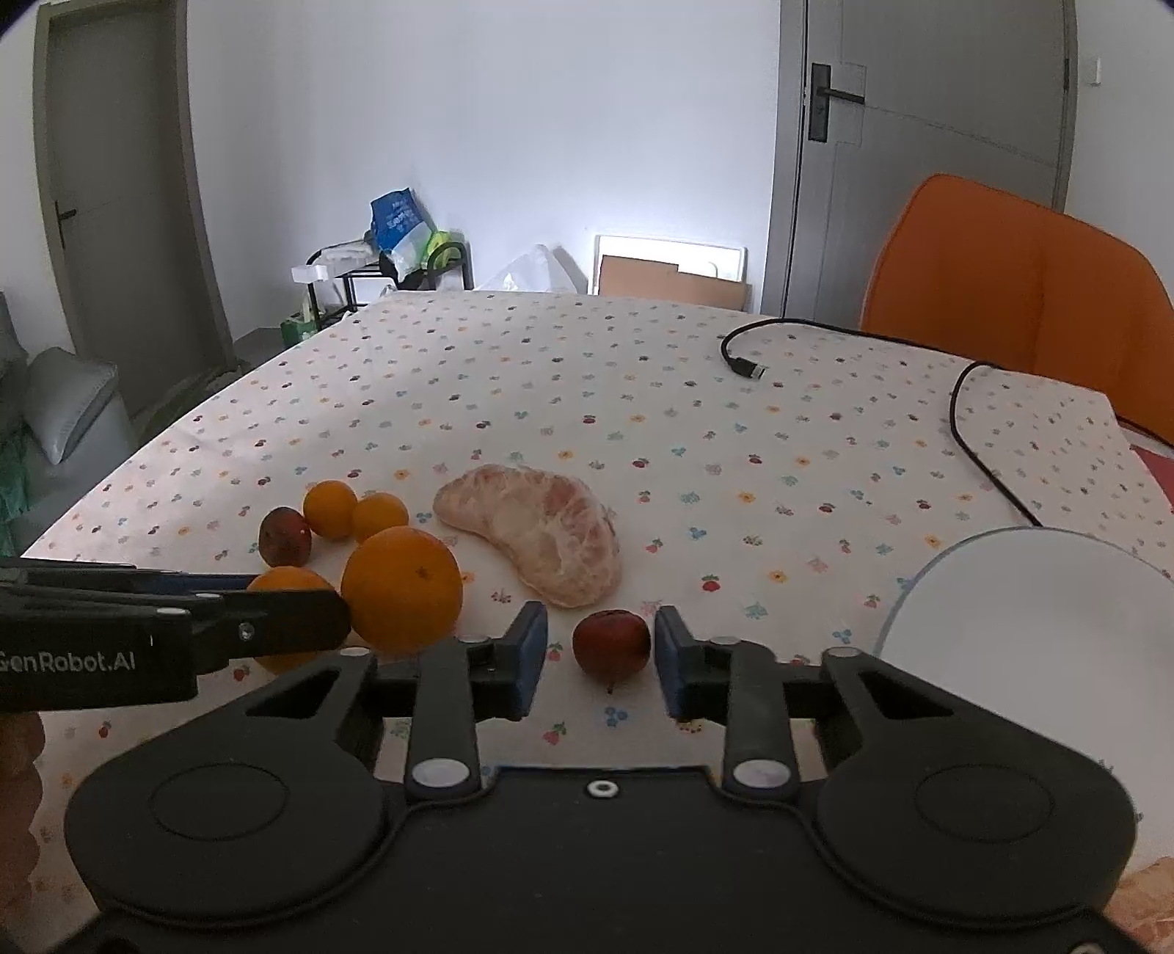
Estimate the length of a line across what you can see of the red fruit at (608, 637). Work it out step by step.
Physical size: about 2.3 cm
Edges: (593, 614), (633, 676)
Size in pixels = sqrt((633 - 593)^2 + (676 - 614)^2) = 74 px
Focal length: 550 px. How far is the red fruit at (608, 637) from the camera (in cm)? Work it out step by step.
Distance from the camera = focal length * physical size / size in pixels = 550 * 2.3 / 74 = 17.1 cm
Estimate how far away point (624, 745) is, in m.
0.151
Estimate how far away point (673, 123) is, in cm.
133.1
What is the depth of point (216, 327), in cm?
210.8
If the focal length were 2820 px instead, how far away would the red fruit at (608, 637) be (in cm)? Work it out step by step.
Distance from the camera = focal length * physical size / size in pixels = 2820 * 2.3 / 74 = 87.6 cm
